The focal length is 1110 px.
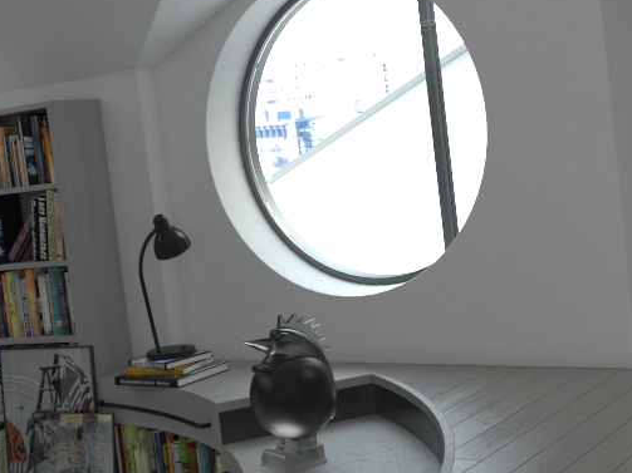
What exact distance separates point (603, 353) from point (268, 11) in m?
2.21

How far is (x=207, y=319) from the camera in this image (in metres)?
5.51

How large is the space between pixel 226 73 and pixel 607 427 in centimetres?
264

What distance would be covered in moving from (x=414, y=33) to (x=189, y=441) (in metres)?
31.9

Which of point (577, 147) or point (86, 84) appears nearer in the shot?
point (577, 147)

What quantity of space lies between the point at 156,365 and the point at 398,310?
112cm

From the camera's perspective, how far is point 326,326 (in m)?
5.11

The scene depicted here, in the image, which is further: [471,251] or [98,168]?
[98,168]

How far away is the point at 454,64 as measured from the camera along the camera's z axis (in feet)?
136

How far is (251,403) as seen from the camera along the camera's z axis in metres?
4.06

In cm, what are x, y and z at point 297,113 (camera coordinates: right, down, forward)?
(-62, -396, 3584)

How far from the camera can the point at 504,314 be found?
461 cm

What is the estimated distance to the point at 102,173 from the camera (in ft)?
18.2

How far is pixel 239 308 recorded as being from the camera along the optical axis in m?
5.39

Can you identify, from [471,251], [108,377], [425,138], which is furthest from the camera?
[425,138]

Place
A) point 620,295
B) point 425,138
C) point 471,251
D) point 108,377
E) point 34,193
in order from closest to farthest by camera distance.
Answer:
point 620,295 → point 471,251 → point 108,377 → point 34,193 → point 425,138

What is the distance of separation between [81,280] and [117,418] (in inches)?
27.2

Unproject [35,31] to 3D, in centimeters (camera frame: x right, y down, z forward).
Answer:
(-134, -98, 525)

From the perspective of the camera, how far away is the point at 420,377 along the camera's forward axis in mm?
4593

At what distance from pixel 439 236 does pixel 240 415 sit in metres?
20.6

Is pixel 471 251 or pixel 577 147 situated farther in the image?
pixel 471 251

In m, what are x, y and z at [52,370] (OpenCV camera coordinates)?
(-1.30, 0.66, 5.41)

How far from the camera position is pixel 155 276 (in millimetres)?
5494
